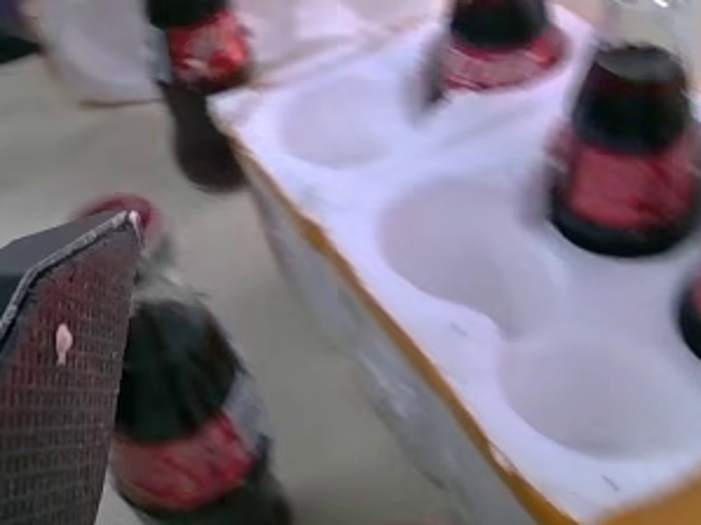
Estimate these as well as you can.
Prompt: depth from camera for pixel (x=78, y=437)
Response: 0.081 meters

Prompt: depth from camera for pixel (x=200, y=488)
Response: 0.292 meters

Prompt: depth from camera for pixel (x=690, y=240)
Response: 0.333 meters

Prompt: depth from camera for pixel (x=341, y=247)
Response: 0.333 meters

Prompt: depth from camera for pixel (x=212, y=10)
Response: 0.453 meters

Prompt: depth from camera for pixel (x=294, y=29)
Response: 0.548 meters

